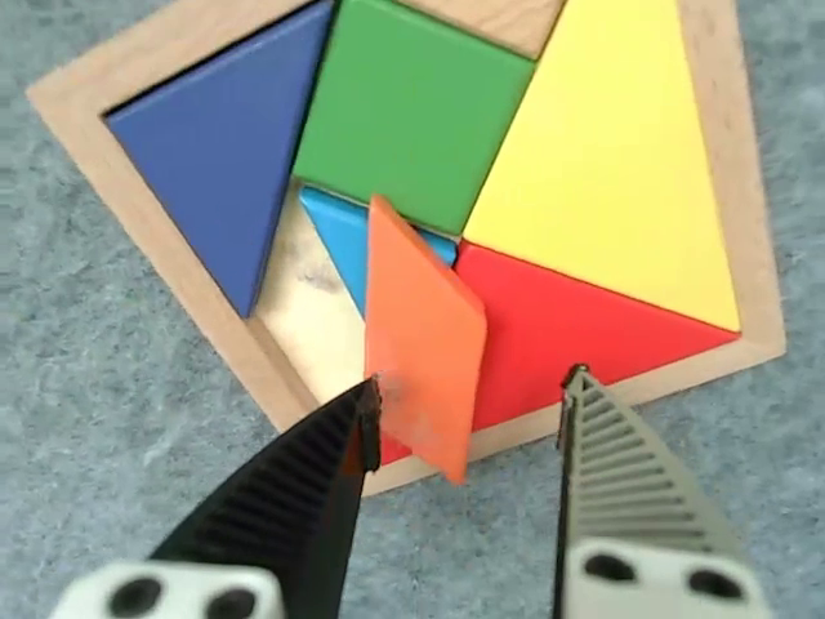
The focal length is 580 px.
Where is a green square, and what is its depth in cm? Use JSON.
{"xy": [417, 99], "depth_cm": 10.7}
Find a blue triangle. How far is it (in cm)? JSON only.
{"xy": [210, 136], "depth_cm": 11.1}
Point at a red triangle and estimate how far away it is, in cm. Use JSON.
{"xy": [551, 321], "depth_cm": 13.0}
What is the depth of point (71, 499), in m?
0.17
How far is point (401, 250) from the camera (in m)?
0.12
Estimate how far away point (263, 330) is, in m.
0.14
